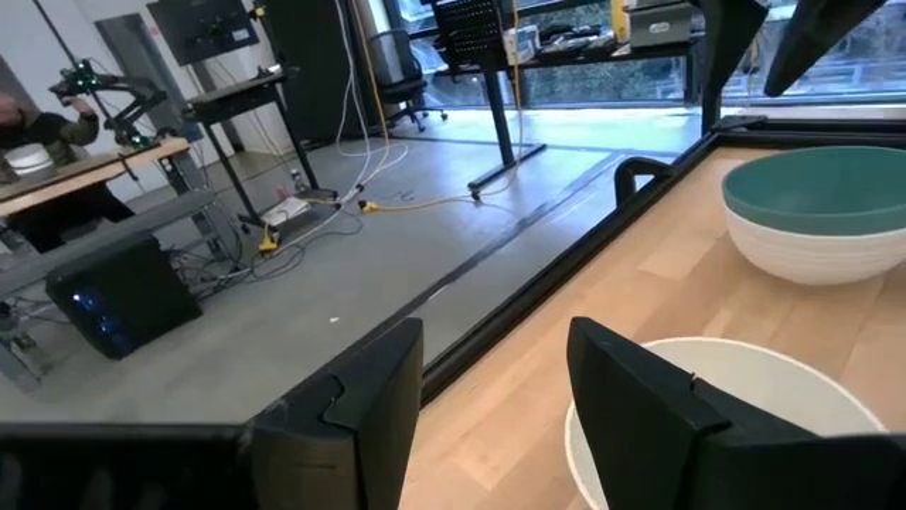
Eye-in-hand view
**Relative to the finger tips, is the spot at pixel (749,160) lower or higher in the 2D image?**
higher

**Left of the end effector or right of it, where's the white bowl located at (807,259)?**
right

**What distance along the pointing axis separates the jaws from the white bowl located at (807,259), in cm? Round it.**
26

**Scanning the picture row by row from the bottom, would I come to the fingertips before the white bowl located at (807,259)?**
yes

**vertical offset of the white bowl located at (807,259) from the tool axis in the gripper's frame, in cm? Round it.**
down 7

